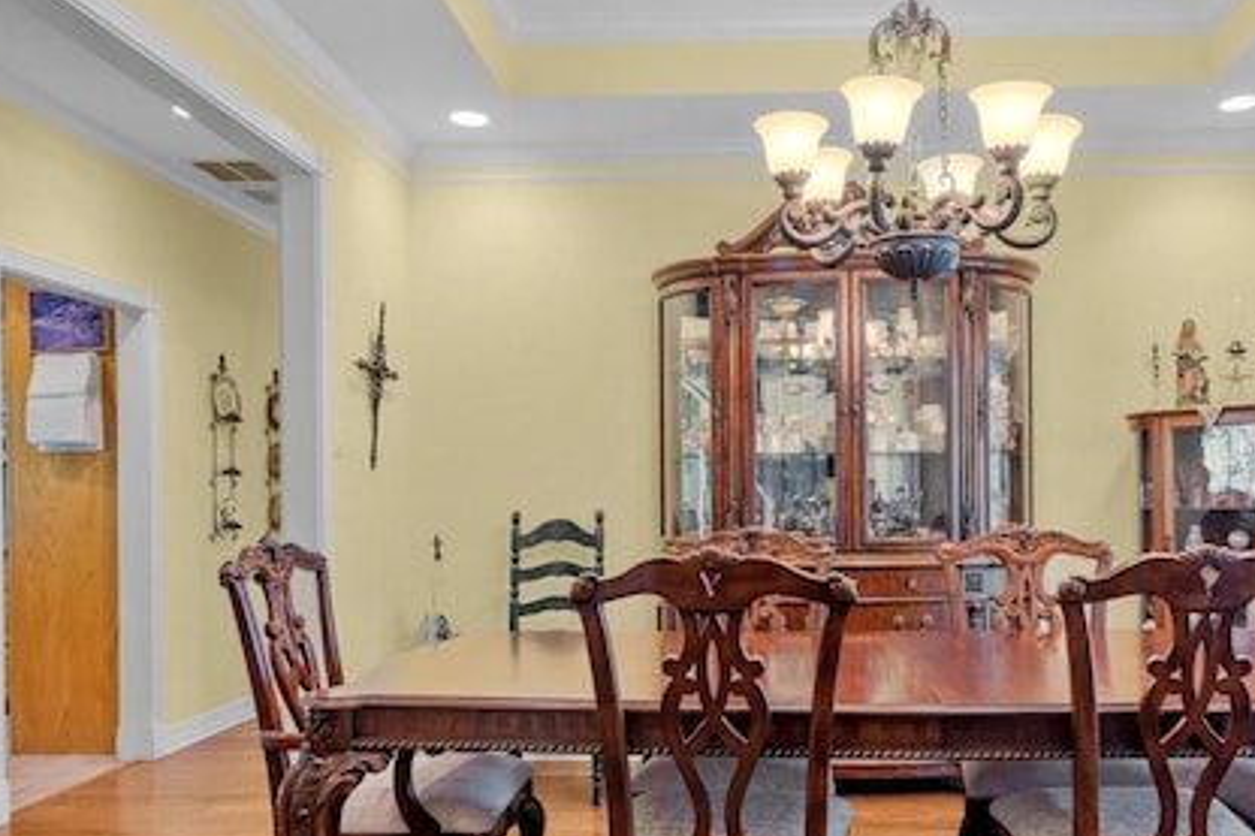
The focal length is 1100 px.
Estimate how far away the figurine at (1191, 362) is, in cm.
439.5
